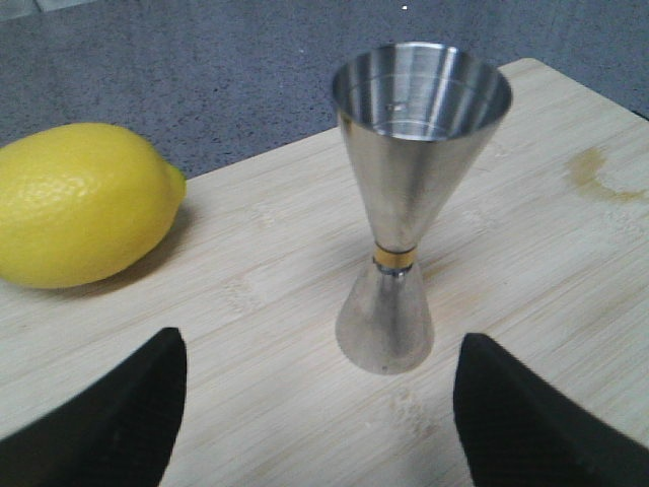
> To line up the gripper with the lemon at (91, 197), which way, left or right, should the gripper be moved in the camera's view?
left
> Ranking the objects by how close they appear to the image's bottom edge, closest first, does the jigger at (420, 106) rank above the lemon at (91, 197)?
no
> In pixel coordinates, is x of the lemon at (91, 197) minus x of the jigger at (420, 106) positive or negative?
negative
